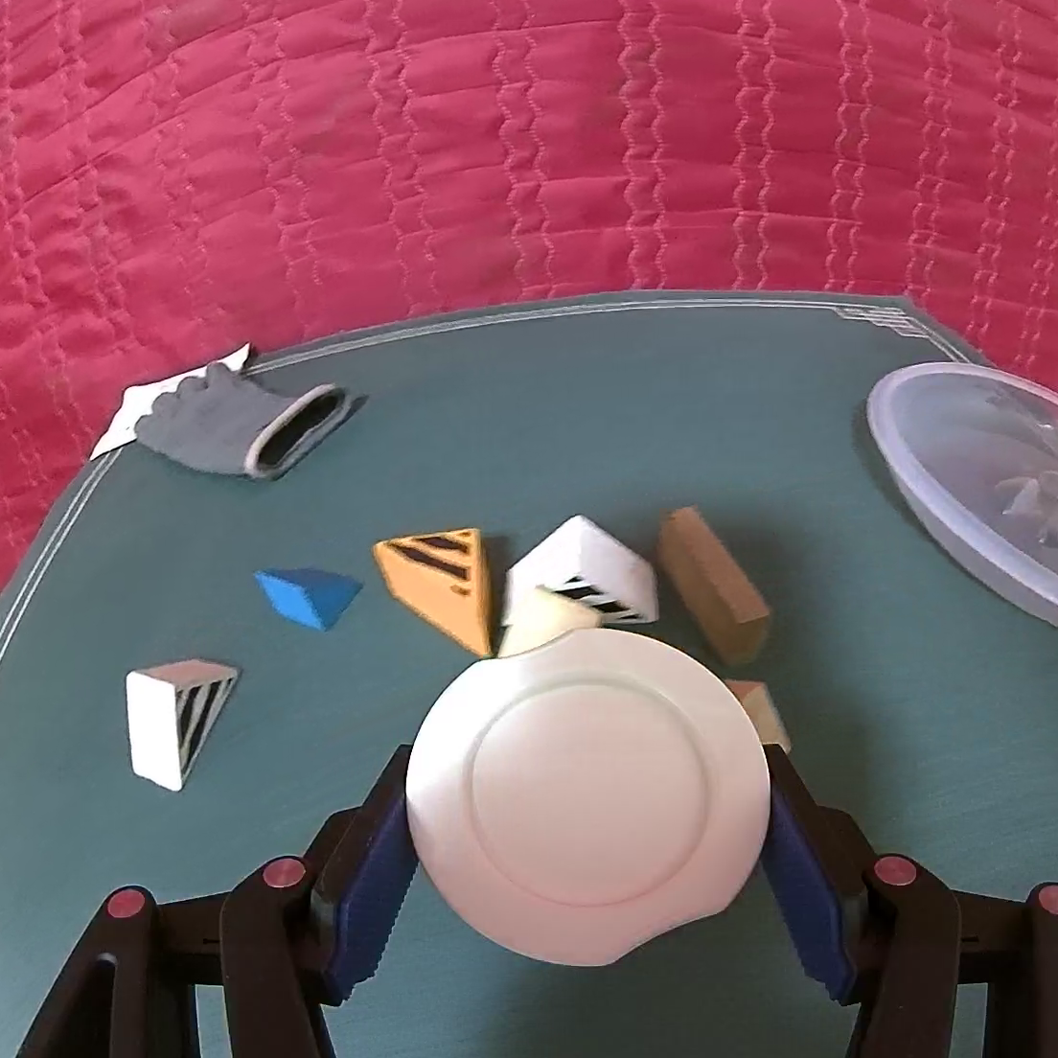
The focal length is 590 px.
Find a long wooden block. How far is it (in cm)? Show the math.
Position in the image: (694, 559)
Edges: (666, 515), (758, 653)
Span in the image = √((758 − 666)² + (653 − 515)²) = 166 px
Real span ≈ 6.0 cm
Depth = focal length × real span / span in the image = 590 × 6.0 / 166 = 21.3 cm
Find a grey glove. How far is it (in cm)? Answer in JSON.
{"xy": [219, 425], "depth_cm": 31.8}
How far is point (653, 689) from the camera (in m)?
0.108
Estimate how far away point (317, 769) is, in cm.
18.0
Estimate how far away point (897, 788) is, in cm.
16.7
